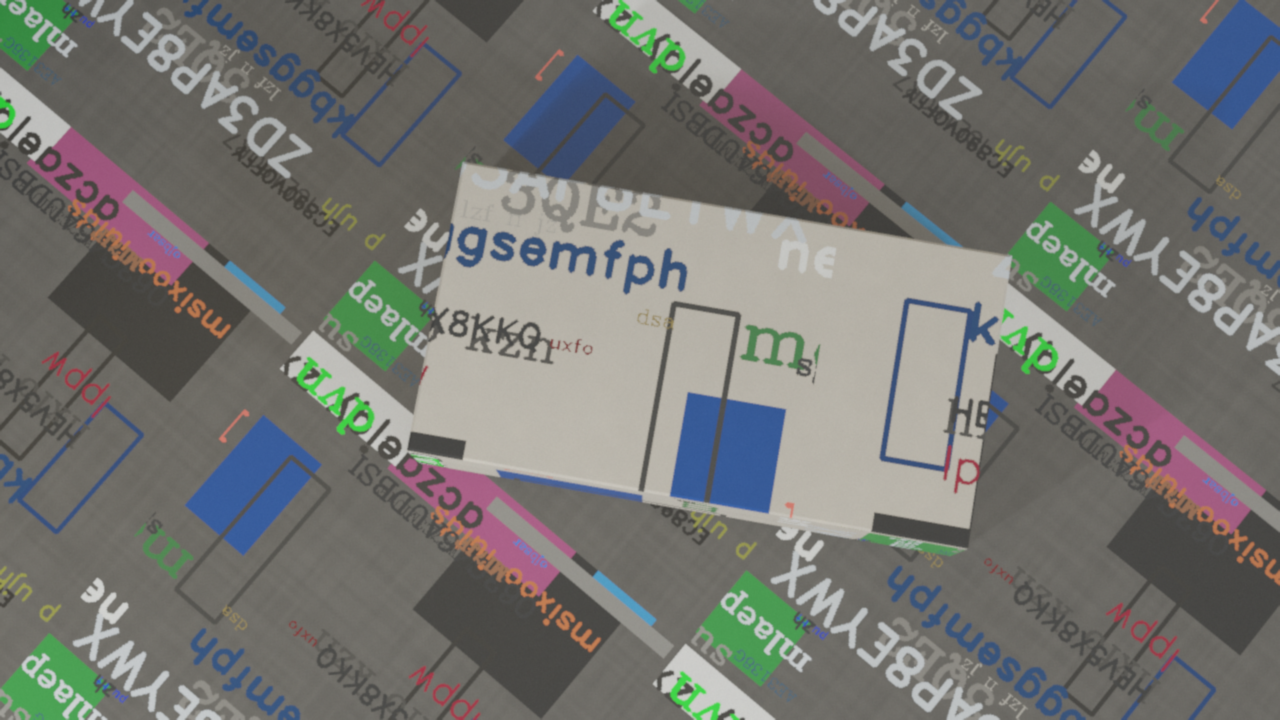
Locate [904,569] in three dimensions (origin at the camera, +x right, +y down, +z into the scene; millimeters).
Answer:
(84, 67, 648)

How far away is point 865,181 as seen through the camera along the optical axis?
66.8cm

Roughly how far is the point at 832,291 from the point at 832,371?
0.025 metres

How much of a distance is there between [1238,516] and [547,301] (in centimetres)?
23.2

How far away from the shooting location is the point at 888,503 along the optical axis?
614 millimetres

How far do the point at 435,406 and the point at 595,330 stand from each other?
0.177 ft

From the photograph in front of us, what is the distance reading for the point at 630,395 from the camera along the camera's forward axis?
2.031 feet

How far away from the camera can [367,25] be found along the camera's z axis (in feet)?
2.217

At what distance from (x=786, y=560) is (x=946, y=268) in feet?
0.348

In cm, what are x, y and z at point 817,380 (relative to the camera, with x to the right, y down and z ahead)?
(5.4, 0.6, 62.0)

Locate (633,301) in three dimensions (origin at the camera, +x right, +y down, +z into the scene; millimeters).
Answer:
(-2, -18, 624)

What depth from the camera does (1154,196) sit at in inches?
26.27

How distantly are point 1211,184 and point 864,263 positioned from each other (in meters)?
0.129

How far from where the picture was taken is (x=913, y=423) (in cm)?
61.8

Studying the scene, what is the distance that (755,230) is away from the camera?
0.627 m

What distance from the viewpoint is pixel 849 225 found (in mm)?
665

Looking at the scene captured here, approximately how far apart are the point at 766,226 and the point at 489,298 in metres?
0.088

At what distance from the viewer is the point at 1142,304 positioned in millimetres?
662
